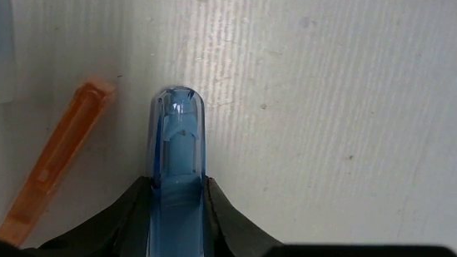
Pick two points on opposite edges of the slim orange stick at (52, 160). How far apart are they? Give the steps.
Real size: about 1.1 cm
Endpoints: (41, 154), (67, 169)
Size in pixels = sqrt((67 - 41)^2 + (169 - 154)^2) = 30 px
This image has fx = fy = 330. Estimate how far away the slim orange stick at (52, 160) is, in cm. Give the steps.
Distance from the camera = focal length * real size / size in pixels = 330 * 1.1 / 30 = 12.1 cm
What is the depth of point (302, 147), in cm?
15.8
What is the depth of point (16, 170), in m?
0.142
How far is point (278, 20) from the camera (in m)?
0.141
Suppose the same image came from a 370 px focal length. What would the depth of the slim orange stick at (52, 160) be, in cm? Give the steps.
Distance from the camera = focal length * real size / size in pixels = 370 * 1.1 / 30 = 13.6 cm
